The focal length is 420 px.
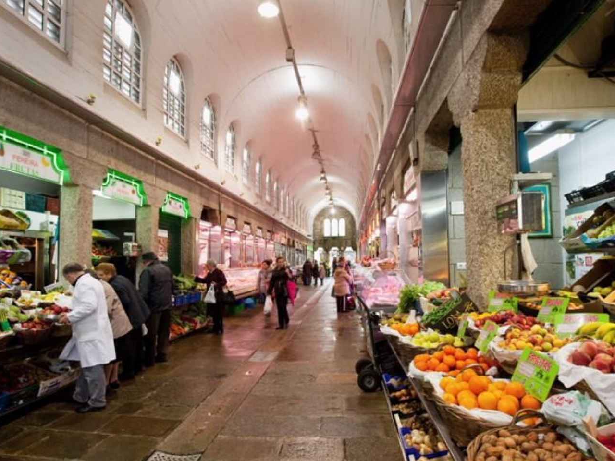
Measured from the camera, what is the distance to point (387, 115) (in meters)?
9.56

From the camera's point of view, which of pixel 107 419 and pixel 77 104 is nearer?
pixel 107 419

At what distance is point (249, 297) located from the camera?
13742 mm

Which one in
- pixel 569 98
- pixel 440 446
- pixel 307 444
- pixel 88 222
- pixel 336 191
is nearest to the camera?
pixel 440 446

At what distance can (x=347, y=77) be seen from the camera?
11.9 m

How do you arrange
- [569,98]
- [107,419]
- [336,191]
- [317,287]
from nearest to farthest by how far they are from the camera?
[107,419]
[569,98]
[317,287]
[336,191]

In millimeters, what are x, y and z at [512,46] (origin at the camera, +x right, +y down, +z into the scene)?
(1849, -1657, 3760)

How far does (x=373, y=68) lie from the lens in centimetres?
997

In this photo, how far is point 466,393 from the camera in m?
2.04

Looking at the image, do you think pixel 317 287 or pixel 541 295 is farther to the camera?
pixel 317 287

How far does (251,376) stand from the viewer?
5.51 m

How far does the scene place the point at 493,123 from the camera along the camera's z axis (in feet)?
13.7

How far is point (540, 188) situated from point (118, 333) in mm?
4944

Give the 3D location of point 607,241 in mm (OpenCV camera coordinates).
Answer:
(2728, 98, 3781)

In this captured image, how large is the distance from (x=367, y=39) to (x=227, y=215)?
6.85 meters

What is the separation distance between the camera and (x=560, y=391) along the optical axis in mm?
1971

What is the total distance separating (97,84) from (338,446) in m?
6.13

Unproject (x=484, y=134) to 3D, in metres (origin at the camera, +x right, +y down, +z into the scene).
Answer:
(1.76, -0.96, 4.18)

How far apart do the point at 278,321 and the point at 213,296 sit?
213cm

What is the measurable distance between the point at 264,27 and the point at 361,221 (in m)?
22.8

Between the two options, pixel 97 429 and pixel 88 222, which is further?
pixel 88 222

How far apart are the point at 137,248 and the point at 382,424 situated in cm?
604

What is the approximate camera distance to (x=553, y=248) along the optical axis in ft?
26.3
